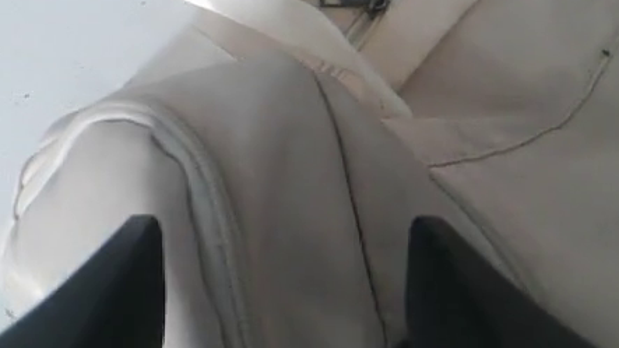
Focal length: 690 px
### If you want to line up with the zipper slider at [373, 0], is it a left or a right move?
My answer: right.

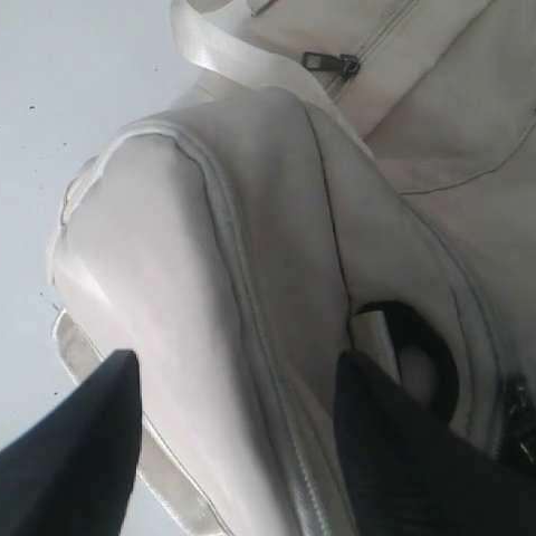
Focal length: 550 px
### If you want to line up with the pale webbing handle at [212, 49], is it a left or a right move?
My answer: left.

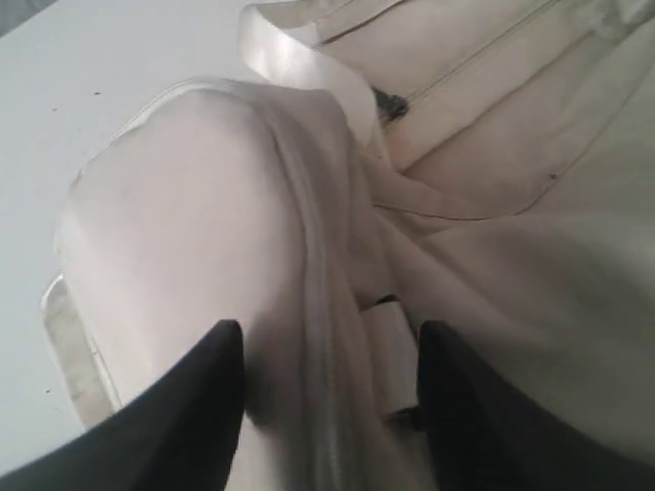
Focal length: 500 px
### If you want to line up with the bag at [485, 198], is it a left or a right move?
My answer: right.

